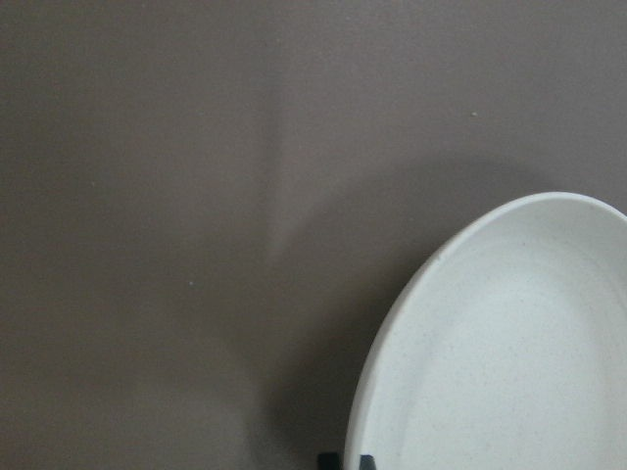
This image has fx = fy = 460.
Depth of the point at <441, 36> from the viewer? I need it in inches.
Close to 7.5in.

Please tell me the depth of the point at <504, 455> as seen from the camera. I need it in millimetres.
About 198mm.

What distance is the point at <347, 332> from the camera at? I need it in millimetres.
Depth: 186mm.

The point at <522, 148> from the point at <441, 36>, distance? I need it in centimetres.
Looks like 6.2cm.

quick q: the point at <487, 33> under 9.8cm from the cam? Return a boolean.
false

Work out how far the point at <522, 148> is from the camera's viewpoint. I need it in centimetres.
Maybe 20.6cm.

